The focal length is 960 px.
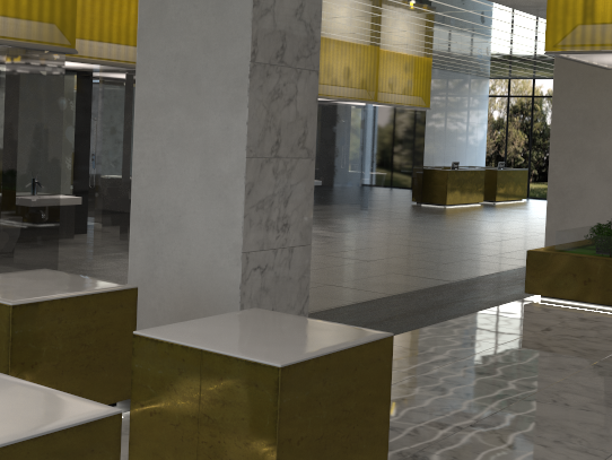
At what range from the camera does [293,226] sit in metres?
11.0

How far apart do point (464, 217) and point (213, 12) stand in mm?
25583

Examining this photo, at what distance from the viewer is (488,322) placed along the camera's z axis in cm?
1474

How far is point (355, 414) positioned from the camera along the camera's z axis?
712 centimetres

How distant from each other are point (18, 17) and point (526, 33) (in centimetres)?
1815

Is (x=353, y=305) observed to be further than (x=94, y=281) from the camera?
Yes

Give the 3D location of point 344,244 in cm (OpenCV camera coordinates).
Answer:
(88, 34, 2398)

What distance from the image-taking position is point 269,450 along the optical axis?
6.32m

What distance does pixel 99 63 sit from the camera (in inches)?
736

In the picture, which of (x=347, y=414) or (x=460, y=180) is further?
(x=460, y=180)

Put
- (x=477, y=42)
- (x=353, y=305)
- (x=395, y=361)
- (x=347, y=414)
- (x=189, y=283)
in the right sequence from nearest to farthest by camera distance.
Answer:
(x=347, y=414) → (x=189, y=283) → (x=395, y=361) → (x=353, y=305) → (x=477, y=42)

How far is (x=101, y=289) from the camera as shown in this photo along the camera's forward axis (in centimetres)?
855

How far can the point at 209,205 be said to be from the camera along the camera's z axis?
1037cm

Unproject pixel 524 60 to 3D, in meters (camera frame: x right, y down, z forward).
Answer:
(8.36, -6.62, 38.58)

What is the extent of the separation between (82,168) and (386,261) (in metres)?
7.51

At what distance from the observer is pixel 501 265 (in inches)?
859

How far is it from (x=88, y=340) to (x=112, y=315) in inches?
13.6

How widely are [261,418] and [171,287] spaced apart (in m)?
4.58

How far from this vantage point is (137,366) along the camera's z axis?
272 inches

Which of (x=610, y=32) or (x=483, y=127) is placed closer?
(x=610, y=32)

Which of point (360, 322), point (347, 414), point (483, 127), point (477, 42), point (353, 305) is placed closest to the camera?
point (347, 414)

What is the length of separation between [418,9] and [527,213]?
1624 centimetres

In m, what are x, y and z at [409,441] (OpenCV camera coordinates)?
(0.86, 1.82, 8.74)
